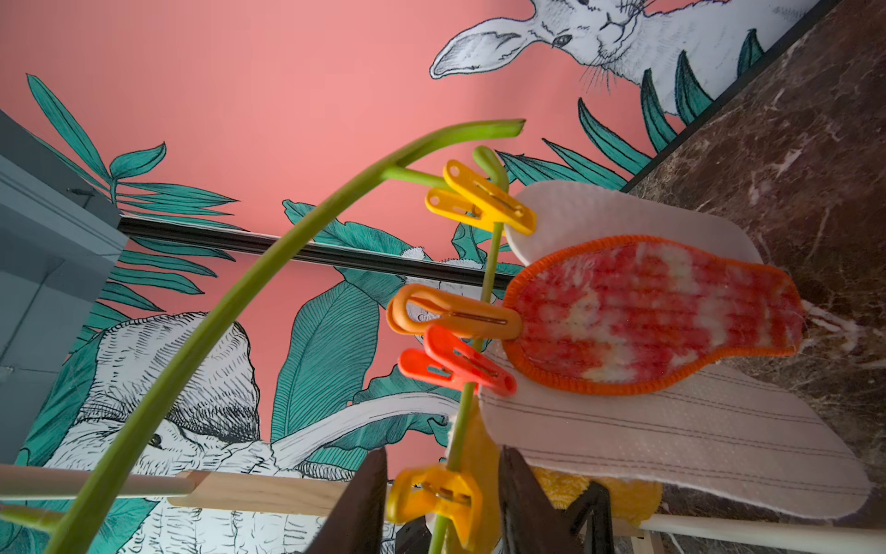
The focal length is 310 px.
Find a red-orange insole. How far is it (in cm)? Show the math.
Location: (657, 316)
Opposite edges: (654, 236), (654, 391)
Apparent size = 391 - 236 = 155 px
Actual size ≈ 7.5 cm
Depth = focal length * actual size / apparent size = 310 * 7.5 / 155 = 15.0 cm
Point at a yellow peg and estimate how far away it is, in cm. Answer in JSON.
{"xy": [439, 496], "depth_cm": 11.2}
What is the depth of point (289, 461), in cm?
61.2
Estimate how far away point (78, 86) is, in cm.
42.3
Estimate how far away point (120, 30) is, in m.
0.352
